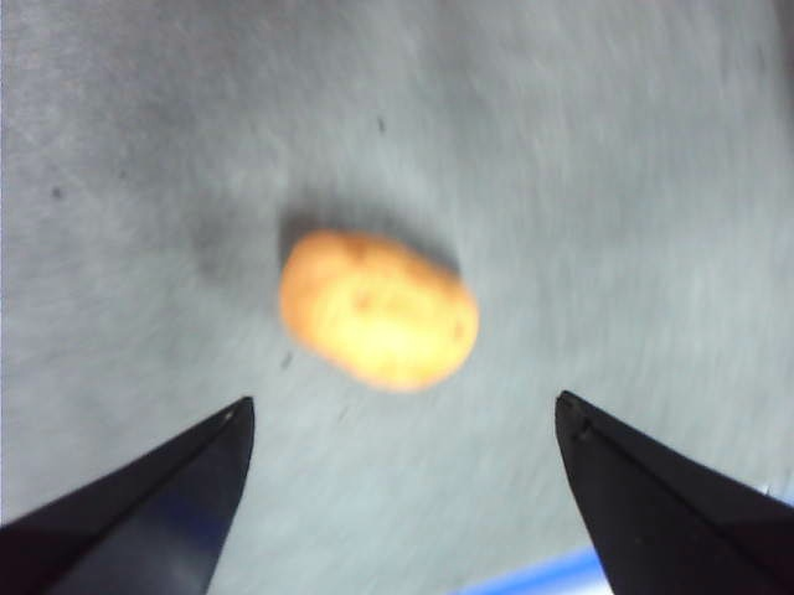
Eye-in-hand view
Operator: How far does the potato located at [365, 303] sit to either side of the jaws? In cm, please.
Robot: left 1.7 cm
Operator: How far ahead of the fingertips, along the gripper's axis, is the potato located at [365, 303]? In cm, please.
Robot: 9.8 cm
